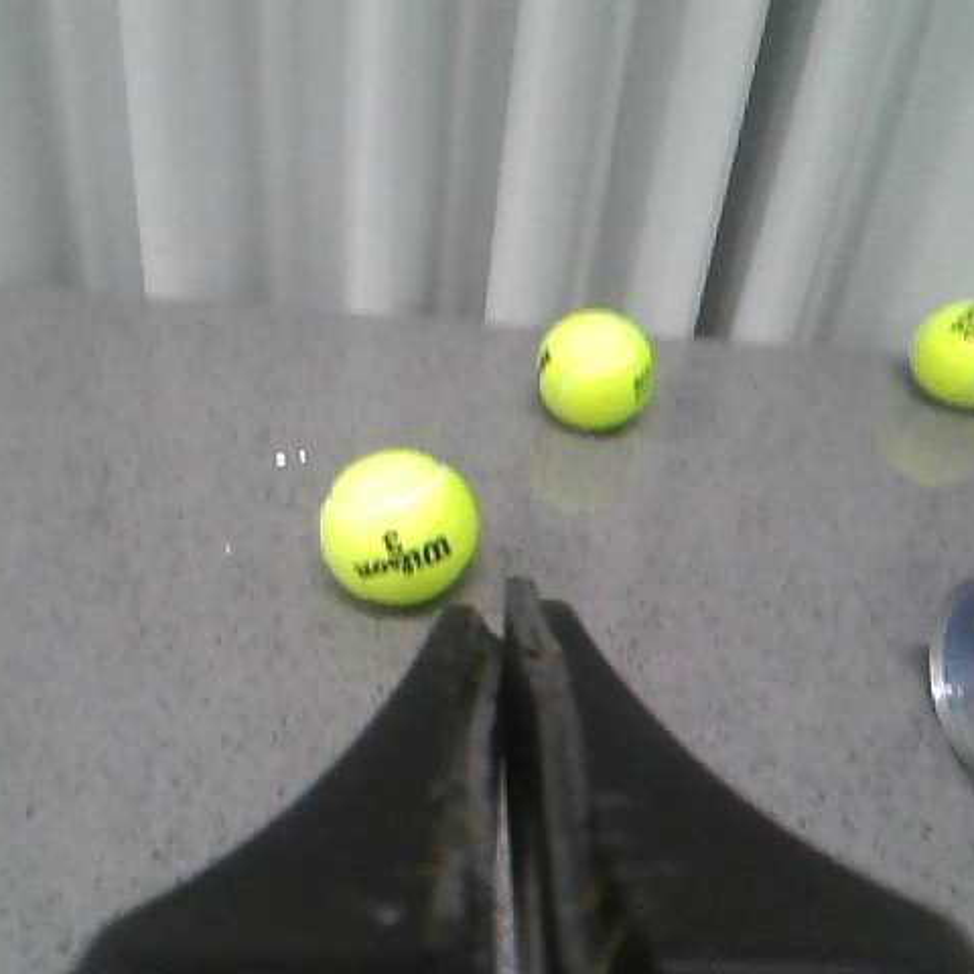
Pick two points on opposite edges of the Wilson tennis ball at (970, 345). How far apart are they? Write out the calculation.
True span ≈ 6.7 cm
Endpoints: (970, 301), (970, 408)
Apparent span = 408 − 301 = 107 px
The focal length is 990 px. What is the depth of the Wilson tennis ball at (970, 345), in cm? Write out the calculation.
Distance = focal length × true span ÷ apparent span = 990 × 6.7 ÷ 107 = 62.0 cm
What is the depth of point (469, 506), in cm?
43.5
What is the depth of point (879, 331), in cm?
71.9
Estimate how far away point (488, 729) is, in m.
0.095
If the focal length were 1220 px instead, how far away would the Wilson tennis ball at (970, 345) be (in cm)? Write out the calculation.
Distance = focal length × true span ÷ apparent span = 1220 × 6.7 ÷ 107 = 76.4 cm
